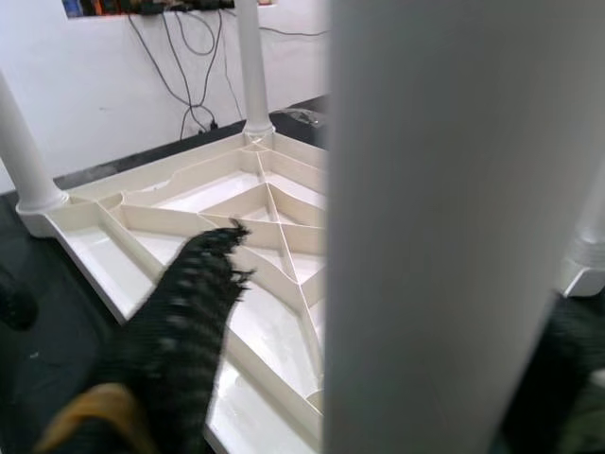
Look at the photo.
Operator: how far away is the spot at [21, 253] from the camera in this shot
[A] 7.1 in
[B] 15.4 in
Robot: [B] 15.4 in
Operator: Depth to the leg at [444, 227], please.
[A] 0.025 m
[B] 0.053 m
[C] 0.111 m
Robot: [B] 0.053 m
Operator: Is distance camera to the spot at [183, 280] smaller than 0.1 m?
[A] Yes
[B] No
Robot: [A] Yes
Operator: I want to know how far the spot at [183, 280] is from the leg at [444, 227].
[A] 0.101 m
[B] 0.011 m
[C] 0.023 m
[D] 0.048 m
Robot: [D] 0.048 m
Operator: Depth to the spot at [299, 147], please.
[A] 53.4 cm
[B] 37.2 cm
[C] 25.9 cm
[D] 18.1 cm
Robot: [A] 53.4 cm
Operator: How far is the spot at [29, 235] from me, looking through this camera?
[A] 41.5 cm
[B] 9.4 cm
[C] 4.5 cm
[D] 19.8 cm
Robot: [A] 41.5 cm
